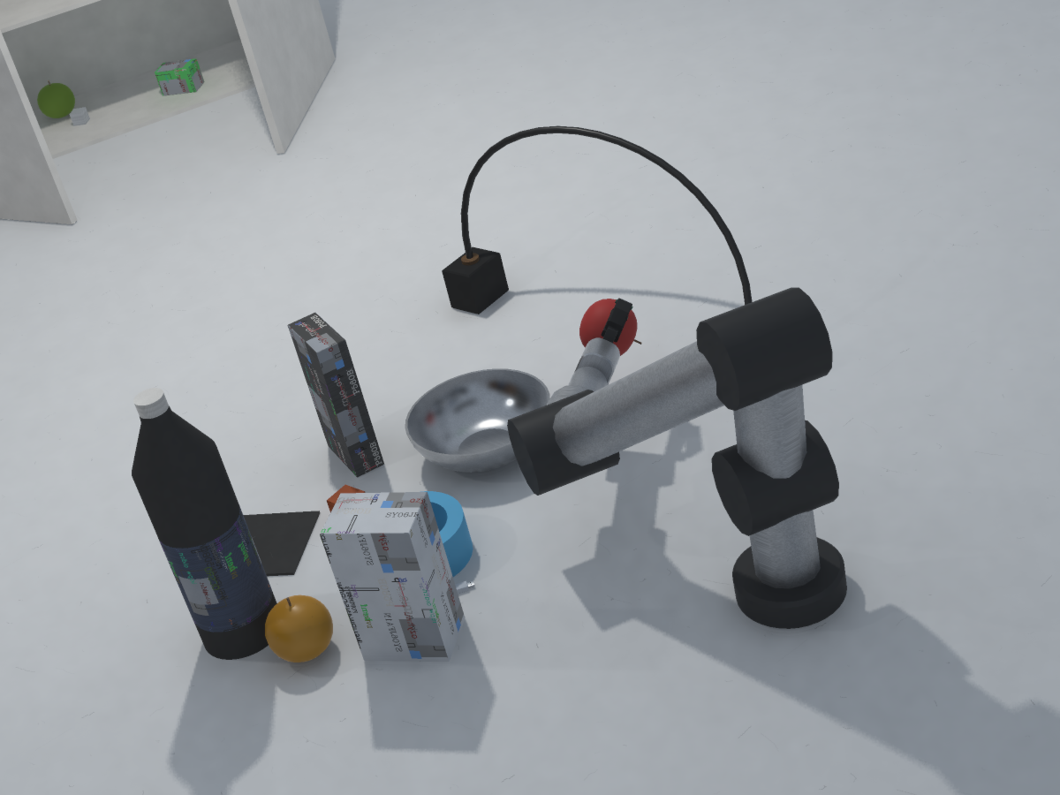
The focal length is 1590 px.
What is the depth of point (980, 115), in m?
2.361
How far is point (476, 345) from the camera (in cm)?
210.8
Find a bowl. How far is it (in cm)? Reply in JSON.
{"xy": [473, 418], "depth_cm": 194.7}
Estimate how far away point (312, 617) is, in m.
1.625
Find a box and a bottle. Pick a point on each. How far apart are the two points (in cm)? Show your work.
Box: at (393, 576), depth ≈ 155.6 cm
Bottle: at (201, 530), depth ≈ 158.8 cm
Offset across the image ≈ 19.9 cm
Depth offset = 158.8 − 155.6 = 3.2 cm
Straight-line distance = √(offset across the image² + depth offset²) = √(19.9² + 3.2²) = 20.2 cm
